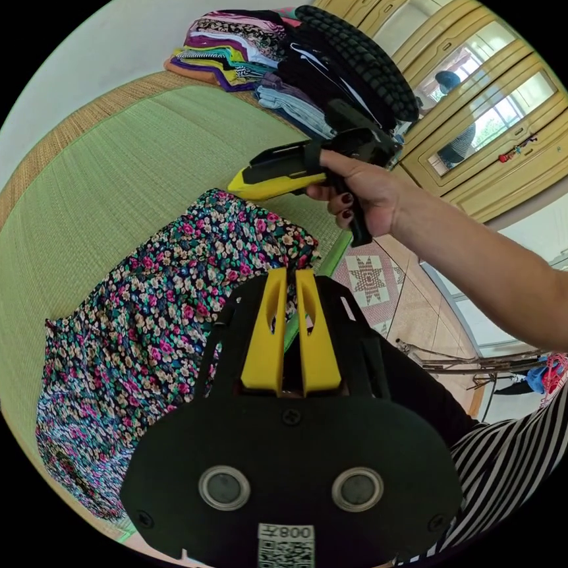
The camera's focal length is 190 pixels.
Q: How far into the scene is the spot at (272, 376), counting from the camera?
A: 6.5 cm, roughly.
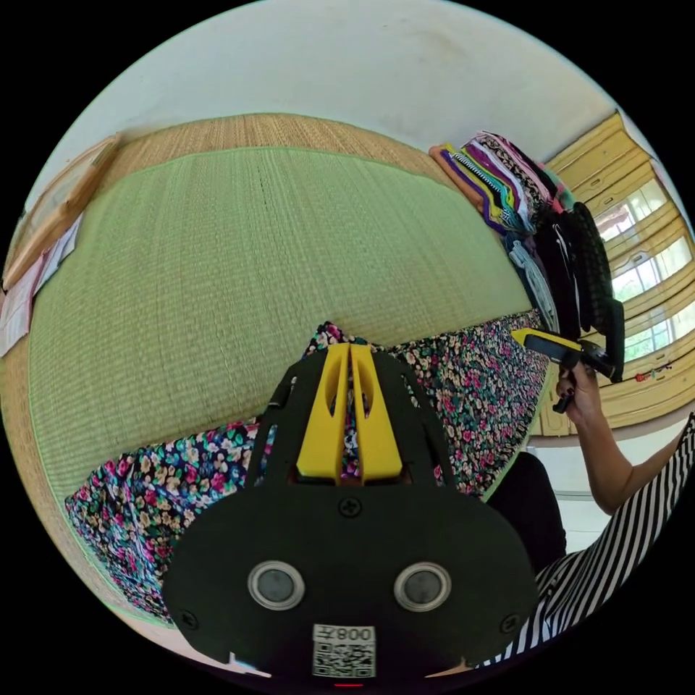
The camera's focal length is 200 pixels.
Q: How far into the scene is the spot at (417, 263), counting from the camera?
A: 26.8 cm, roughly.
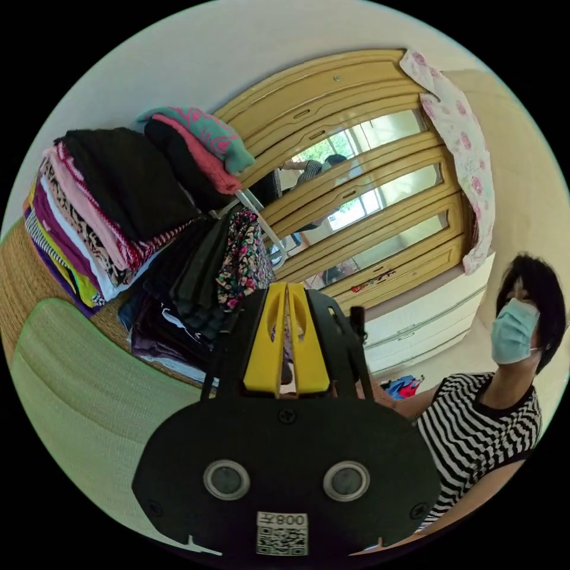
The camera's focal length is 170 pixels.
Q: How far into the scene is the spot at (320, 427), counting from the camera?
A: 4.3 cm, roughly.
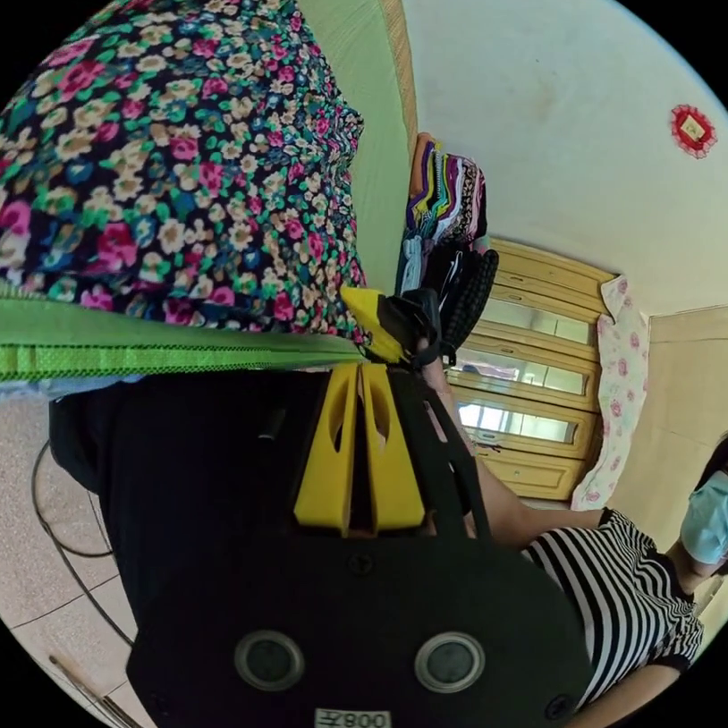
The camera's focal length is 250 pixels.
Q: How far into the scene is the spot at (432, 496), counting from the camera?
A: 6.4 cm, roughly.
